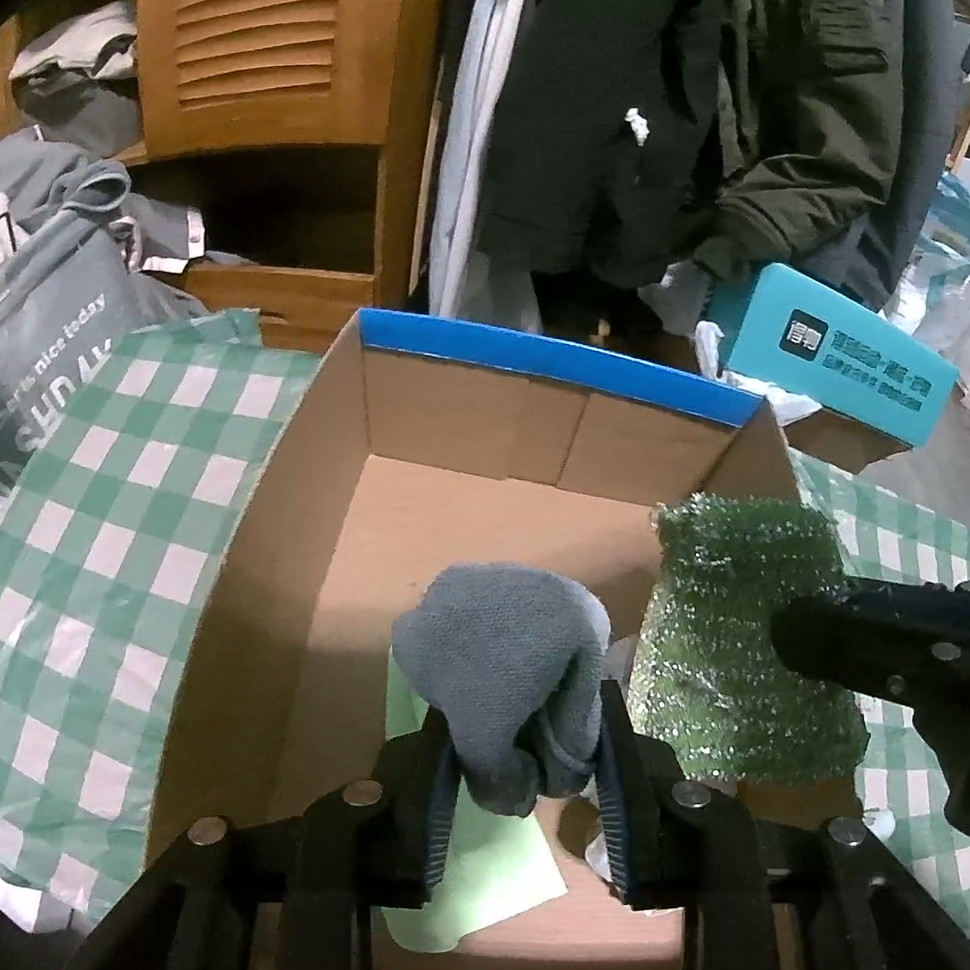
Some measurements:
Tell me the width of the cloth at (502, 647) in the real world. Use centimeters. roughly 3.4 centimeters
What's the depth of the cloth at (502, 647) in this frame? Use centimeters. roughly 8.9 centimeters
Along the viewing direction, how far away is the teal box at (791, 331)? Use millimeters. roughly 478 millimeters
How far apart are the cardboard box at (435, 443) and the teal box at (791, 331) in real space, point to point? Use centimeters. roughly 42.2 centimeters
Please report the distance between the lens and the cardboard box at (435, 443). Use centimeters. roughly 31.0 centimeters
